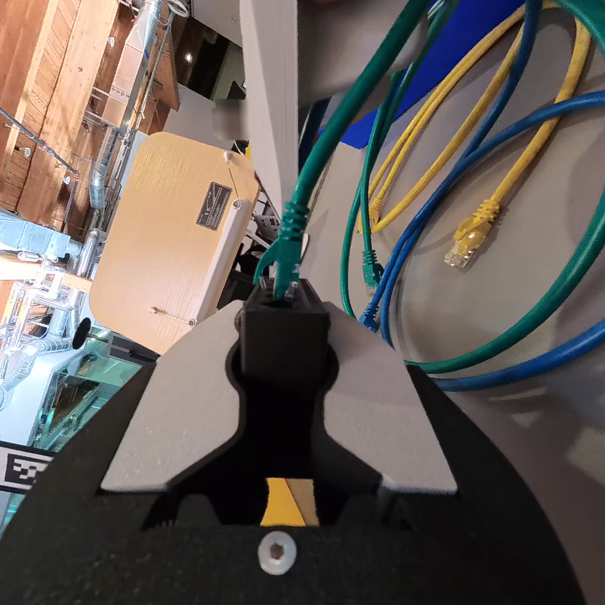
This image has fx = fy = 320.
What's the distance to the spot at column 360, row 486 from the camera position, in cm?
6.3
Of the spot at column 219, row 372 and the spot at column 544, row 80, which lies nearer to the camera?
spot at column 219, row 372
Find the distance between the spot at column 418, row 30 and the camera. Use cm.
11.0
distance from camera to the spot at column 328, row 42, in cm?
11.0
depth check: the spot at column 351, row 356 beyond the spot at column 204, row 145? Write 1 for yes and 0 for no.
0
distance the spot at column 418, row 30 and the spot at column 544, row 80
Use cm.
15.1
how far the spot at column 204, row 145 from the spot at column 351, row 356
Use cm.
53.1
